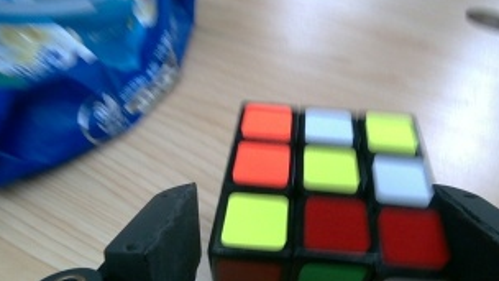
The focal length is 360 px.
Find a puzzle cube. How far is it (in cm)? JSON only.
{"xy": [329, 252], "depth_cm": 7.0}
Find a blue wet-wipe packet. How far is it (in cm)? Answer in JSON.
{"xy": [59, 58], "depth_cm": 16.5}
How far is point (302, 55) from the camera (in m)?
0.26
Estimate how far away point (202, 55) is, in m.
0.24
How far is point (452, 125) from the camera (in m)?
0.22
